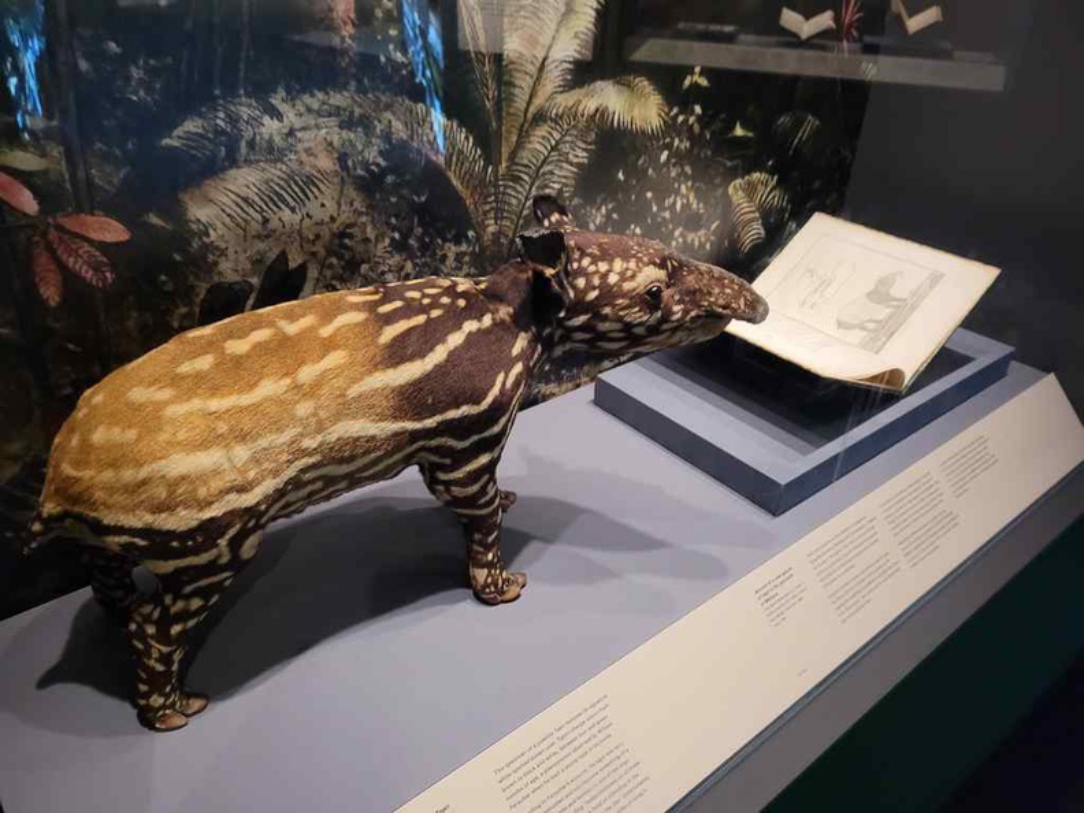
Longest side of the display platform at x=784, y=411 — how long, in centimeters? 50.5 cm, roughly.
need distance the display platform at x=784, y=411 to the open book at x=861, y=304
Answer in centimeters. 21.3 cm
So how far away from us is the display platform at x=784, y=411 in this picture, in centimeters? The depth is 130.4 cm.
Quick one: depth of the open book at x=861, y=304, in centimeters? Maybe 140.2 cm.
